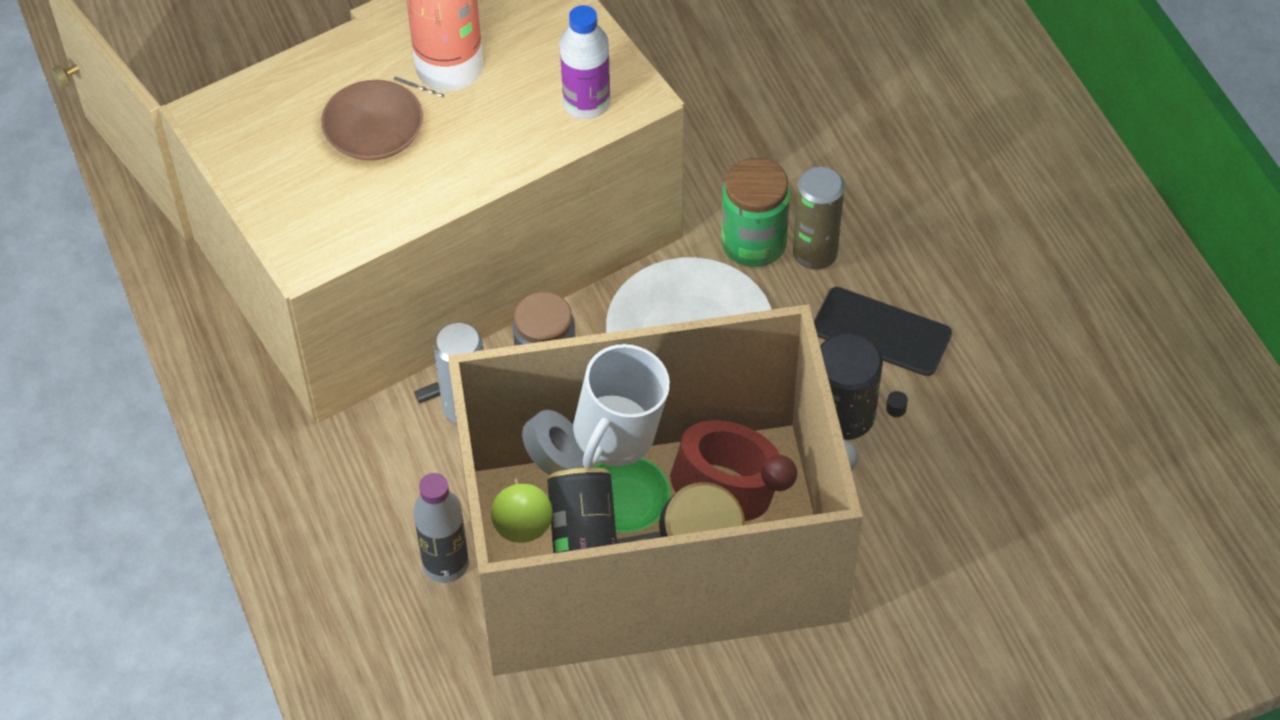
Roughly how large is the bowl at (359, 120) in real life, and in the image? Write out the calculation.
Real size ≈ 10.9 cm
Edges: (321, 120), (422, 120)
Apparent size = 422 − 321 = 101 px
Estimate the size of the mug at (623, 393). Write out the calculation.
Real size ≈ 12.5 cm
Edges: (606, 464), (636, 346)
Apparent size = √((636 − 606)² + (464 − 346)²) = 122 px
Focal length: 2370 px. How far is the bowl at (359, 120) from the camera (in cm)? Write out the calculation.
Depth = focal length × real size / apparent size = 2370 × 10.9 / 101 = 255.8 cm
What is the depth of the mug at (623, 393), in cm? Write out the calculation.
Depth = focal length × real size / apparent size = 2370 × 12.5 / 122 = 242.8 cm
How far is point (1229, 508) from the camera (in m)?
2.582
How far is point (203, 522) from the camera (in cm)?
352.0
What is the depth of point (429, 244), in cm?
252.3
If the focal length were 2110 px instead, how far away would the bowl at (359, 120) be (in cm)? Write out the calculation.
Depth = focal length × real size / apparent size = 2110 × 10.9 / 101 = 227.7 cm
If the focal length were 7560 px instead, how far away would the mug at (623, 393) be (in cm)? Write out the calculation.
Depth = focal length × real size / apparent size = 7560 × 12.5 / 122 = 774.6 cm
